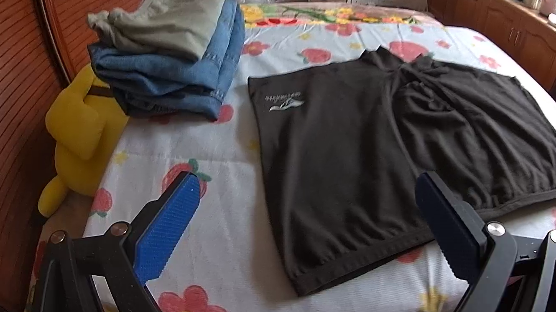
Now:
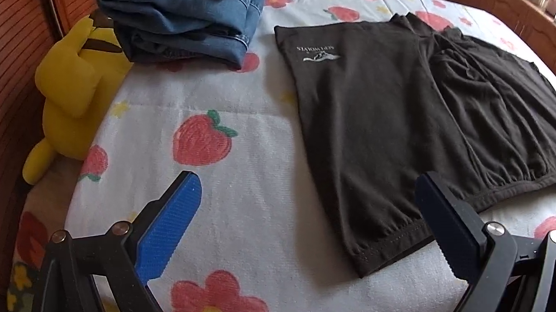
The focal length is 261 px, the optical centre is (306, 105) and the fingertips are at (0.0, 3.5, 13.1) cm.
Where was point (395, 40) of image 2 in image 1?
[361, 78]
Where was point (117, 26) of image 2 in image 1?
[112, 87]
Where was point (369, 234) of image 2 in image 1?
[309, 262]
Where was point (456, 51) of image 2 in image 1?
[422, 83]
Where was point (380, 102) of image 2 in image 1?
[335, 144]
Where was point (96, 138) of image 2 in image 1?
[102, 182]
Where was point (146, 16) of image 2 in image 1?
[134, 81]
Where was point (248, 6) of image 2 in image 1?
[220, 63]
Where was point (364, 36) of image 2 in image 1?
[330, 79]
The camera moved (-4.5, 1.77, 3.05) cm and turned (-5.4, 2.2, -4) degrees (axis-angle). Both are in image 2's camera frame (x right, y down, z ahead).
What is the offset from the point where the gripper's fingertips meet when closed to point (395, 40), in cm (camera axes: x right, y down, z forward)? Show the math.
In image 1: (361, 78)
Lens distortion: too large to triangulate
Depth by eye ≈ 28.0 cm
Right of the camera ≈ 10.2 cm
Down from the camera ≈ -7.6 cm
Offset = (right, down, depth) - fingertips = (10.2, -7.6, 28.0) - (0.0, 3.5, 13.1) = (10.2, -11.1, 14.9) cm
Between the fingers? no
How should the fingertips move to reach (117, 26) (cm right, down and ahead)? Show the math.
In image 1: (112, 87)
Lens distortion: too large to triangulate
Depth by eye ≈ 18.6 cm
Right of the camera ≈ -17.6 cm
Down from the camera ≈ -7.4 cm
Offset = (right, down, depth) - fingertips = (-17.6, -7.4, 18.6) - (0.0, 3.5, 13.1) = (-17.6, -10.9, 5.5) cm
Between the fingers? no
